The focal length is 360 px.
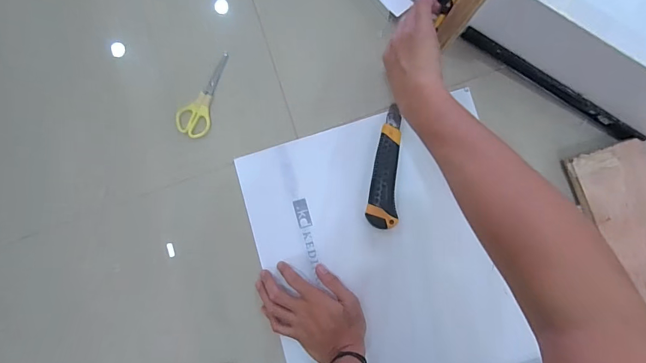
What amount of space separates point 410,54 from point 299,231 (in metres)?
0.26

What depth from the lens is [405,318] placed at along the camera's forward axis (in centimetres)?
47.0

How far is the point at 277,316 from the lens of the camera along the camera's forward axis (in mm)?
472

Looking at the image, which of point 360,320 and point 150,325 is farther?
point 150,325

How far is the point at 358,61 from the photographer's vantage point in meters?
0.50

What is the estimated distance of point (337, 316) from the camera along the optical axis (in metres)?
0.45

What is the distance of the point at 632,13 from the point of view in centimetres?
44.1

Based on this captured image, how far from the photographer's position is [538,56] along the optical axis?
0.49 metres

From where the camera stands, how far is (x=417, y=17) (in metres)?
0.39

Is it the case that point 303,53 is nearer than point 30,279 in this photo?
Yes

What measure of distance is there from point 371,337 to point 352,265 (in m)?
0.10

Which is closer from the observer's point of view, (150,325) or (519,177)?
(519,177)

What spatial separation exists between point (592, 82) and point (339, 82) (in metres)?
0.32

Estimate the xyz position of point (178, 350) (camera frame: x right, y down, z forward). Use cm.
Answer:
(-29.7, 34.7, 74.6)

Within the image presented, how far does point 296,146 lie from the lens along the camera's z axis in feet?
1.64

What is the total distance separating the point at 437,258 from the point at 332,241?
137 millimetres

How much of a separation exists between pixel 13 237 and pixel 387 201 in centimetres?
61.7

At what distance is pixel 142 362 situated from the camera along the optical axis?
0.70m

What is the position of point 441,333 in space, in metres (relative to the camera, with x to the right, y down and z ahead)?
(0.150, 0.193, 0.460)

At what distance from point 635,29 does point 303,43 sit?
410mm

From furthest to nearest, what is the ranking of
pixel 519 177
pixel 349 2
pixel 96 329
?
pixel 96 329 → pixel 349 2 → pixel 519 177

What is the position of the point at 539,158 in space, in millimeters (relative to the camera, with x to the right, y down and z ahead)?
(284, -30, 476)

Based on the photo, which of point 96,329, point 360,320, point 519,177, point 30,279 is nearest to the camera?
point 519,177
